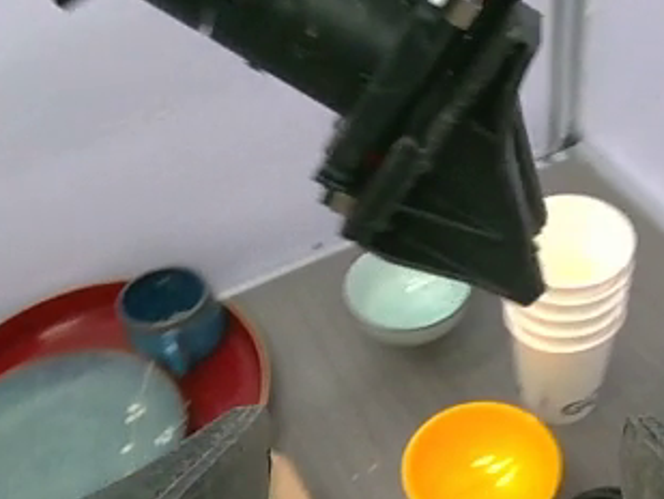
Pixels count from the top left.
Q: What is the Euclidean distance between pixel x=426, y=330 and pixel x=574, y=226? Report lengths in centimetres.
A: 16.7 cm
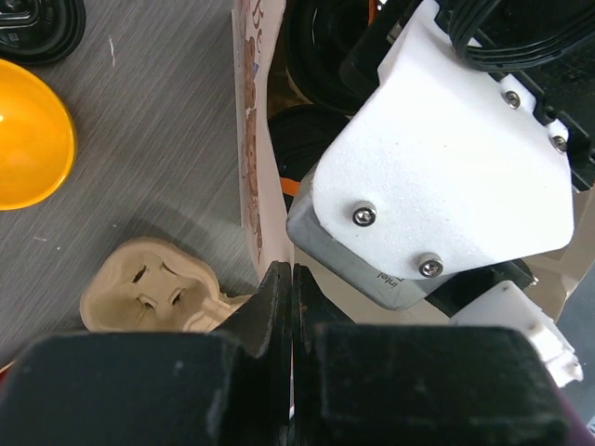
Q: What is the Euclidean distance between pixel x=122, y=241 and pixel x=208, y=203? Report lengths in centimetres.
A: 9.2 cm
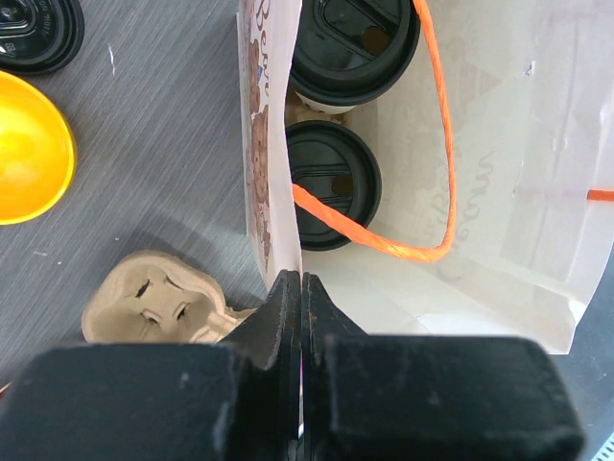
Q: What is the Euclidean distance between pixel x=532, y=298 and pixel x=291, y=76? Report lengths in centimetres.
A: 17.1 cm
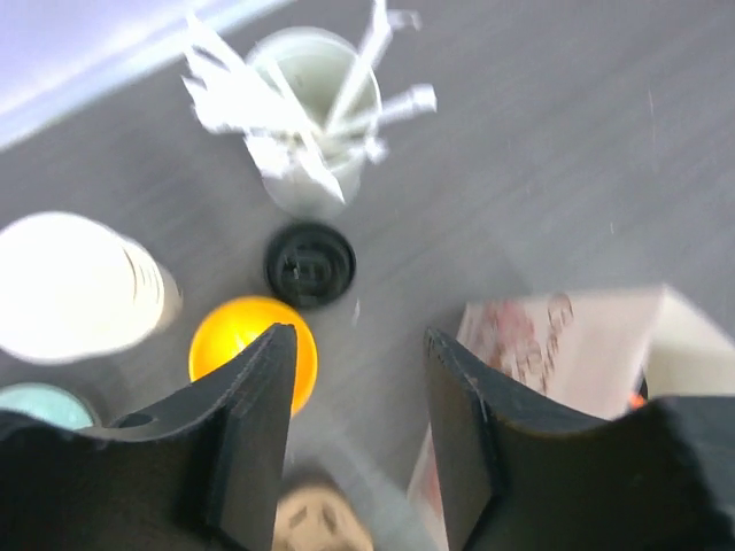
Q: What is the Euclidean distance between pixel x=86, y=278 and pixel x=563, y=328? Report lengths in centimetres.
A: 30.5 cm
